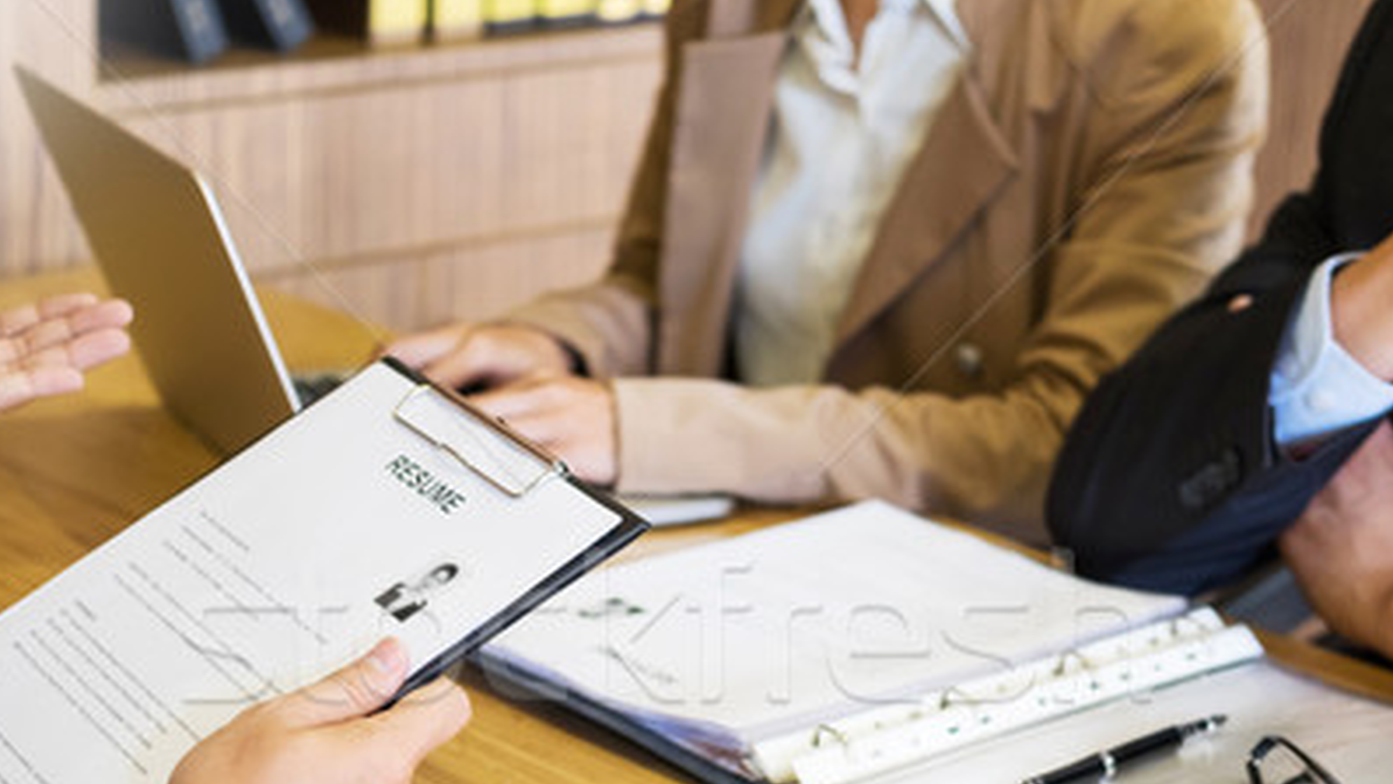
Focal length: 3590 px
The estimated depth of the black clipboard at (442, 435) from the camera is 4.9 feet.
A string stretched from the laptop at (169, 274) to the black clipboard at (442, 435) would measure 1.2 feet.
